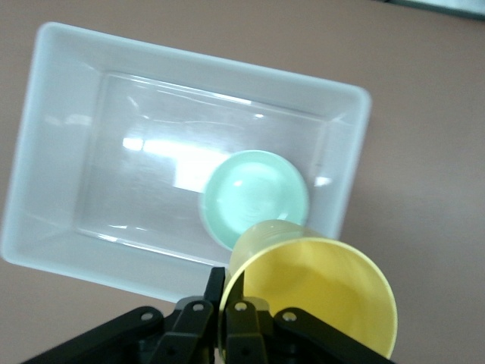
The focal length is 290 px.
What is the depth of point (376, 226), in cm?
37.5
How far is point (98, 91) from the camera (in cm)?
37.6
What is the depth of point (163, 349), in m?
0.09
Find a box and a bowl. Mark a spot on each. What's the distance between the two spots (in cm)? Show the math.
Box: pixel (45, 144), depth: about 31.2 cm
Bowl: pixel (255, 193), depth: about 37.7 cm
Gap in the image plane: about 23.3 cm
Depth gap = 37.7 - 31.2 = 6.5 cm
Total distance = sqrt(gap in the image plane^2 + depth gap^2) = sqrt(23.3^2 + 6.5^2) = 24.2 cm
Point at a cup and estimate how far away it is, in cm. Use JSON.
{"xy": [318, 293], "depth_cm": 18.8}
